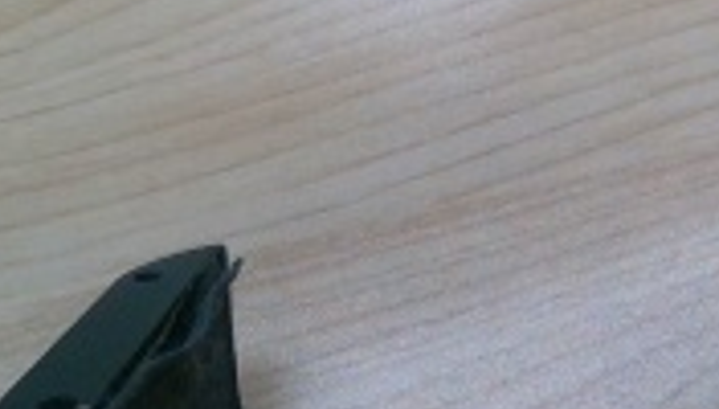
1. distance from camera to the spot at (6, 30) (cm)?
14.3
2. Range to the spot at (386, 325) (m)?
0.113
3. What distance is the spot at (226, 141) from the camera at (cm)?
13.0
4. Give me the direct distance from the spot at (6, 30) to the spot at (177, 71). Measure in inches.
1.1
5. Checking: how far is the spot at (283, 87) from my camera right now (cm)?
13.5
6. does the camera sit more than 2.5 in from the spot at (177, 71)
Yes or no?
yes
